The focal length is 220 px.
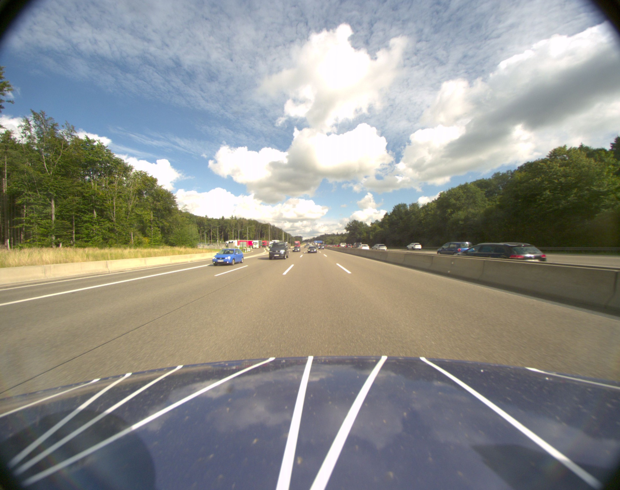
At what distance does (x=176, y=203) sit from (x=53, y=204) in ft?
129

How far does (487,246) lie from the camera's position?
43.5 m

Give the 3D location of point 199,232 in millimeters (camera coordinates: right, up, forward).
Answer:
(-36685, 4965, 71372)

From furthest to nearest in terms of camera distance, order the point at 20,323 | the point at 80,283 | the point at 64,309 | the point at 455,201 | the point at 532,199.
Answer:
the point at 455,201
the point at 532,199
the point at 80,283
the point at 64,309
the point at 20,323

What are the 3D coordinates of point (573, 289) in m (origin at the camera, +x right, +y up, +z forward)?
(6.37, -1.01, 5.29)

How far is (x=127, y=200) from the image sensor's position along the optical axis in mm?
57939

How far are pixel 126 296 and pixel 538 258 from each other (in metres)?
15.9

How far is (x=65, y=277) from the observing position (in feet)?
40.8

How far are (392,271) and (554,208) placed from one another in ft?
108

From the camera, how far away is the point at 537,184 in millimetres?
31841

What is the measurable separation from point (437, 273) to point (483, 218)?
1670 inches

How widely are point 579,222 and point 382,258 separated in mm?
30735

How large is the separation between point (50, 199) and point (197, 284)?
48743 mm

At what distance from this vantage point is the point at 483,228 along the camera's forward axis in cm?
4335

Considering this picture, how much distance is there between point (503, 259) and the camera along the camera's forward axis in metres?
9.88

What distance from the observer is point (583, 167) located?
1193 inches

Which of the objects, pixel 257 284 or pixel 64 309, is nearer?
pixel 64 309

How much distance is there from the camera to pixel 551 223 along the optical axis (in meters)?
31.7

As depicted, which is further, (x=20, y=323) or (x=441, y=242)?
(x=441, y=242)

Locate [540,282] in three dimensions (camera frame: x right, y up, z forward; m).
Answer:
(6.36, -0.98, 6.04)

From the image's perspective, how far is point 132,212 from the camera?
55.0m

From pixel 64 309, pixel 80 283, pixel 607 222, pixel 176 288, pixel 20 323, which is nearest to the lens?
pixel 20 323

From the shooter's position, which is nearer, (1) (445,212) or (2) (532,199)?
(2) (532,199)
